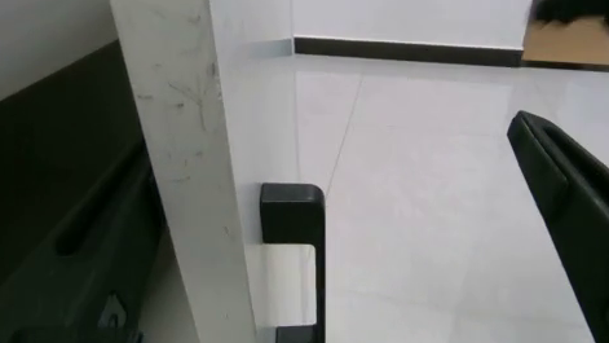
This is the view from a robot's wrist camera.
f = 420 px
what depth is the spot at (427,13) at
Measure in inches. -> 62.1
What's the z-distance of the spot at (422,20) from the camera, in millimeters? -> 1591
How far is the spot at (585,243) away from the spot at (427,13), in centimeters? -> 166.5
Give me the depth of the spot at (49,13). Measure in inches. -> 7.3
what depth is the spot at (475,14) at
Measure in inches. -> 61.2
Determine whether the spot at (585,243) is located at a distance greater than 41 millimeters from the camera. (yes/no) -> yes
